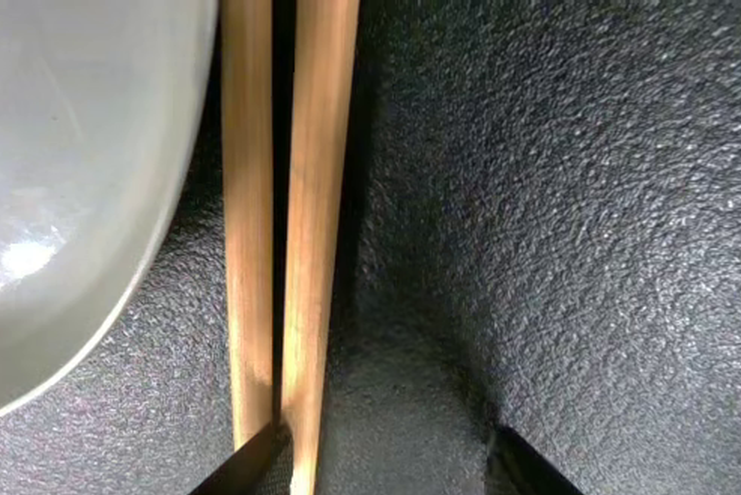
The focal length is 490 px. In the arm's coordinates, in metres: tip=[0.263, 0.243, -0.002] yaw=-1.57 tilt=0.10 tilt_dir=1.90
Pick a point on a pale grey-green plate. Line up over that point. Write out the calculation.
Pale grey-green plate: pixel (45, 196)
Where the gripper would land: (389, 420)
Error right in the image ≈ -0.058 m
Error up in the image ≈ 0.048 m
Image right, in the arm's axes = (cos(yaw), sin(yaw)) = (cos(-1.57), sin(-1.57)) = (0.001, -1.000)
Image up, in the arm's axes = (-sin(yaw), cos(yaw)) = (1.000, 0.001)
Move = error right × image right + error up × image up = -0.058 × (0.001, -1.000) + 0.048 × (1.000, 0.001) = (0.048, 0.058) m
Target = tip + move = (0.263, 0.243) + (0.048, 0.058) = (0.311, 0.301) m
Distance to move = √(0.048² + 0.058²) = 0.075 m
Lined up to begin with (within 0.02 m)? 0.075 ≥ 0.02, so no
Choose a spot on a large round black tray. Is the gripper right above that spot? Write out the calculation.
Large round black tray: pixel (601, 226)
Where the gripper would land: (389, 420)
Error right in the image ≈ 0.034 m
Error up in the image ≈ 0.045 m
Image right, in the arm's axes = (cos(yaw), sin(yaw)) = (cos(-1.57), sin(-1.57)) = (0.001, -1.000)
Image up, in the arm's axes = (-sin(yaw), cos(yaw)) = (1.000, 0.001)
Move = error right × image right + error up × image up = 0.034 × (0.001, -1.000) + 0.045 × (1.000, 0.001) = (0.045, -0.034) m
Target = tip + move = (0.263, 0.243) + (0.045, -0.034) = (0.308, 0.209) m
Distance to move = √(0.045² + (-0.034)²) = 0.056 m
Lined up (within 0.02 m)? 0.056 ≥ 0.02, so no
